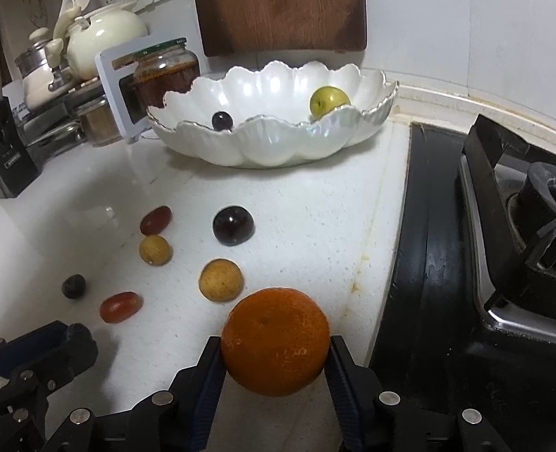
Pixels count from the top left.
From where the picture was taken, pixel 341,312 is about 6.1 in away.
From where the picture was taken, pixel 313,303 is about 4.4 in away.
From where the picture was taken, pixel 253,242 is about 8.1 in away.
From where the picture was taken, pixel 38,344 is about 4.2 in away.
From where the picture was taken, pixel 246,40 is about 15.4 in away.
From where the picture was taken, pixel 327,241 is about 7.8 in away.
